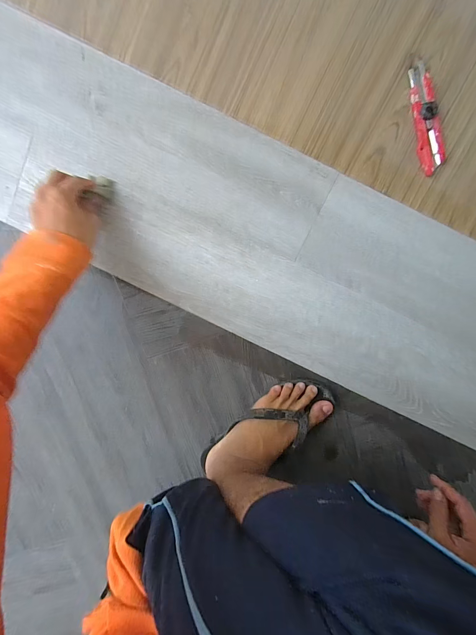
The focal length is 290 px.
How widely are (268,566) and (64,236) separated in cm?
42.4

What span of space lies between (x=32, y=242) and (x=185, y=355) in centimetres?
27.5

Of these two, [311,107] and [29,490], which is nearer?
[311,107]

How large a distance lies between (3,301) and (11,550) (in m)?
0.57

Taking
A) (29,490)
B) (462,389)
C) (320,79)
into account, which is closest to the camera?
(320,79)

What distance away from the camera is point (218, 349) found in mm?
504

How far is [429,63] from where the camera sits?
0.42 m

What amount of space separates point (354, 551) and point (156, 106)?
57.0 centimetres

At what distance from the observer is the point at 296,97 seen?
0.44m

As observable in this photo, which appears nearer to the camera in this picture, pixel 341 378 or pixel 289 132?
pixel 289 132

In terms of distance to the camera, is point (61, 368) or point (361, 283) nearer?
point (361, 283)

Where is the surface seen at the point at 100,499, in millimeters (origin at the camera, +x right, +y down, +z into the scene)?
(-270, 357, 564)

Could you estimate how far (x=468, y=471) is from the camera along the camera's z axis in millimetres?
519

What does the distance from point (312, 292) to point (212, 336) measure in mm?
185

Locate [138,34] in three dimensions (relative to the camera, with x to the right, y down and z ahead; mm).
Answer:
(-151, -426, 434)

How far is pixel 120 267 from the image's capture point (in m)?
0.49

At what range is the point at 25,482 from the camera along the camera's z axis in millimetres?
563

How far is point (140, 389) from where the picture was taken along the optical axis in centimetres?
52.3

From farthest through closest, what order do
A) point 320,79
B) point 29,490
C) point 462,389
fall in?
point 29,490 > point 462,389 > point 320,79

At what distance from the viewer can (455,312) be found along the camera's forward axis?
1.563 ft

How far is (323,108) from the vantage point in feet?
1.44

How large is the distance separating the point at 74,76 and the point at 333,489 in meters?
0.65

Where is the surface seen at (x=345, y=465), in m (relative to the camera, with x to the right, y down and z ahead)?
(0.195, 0.269, 0.523)
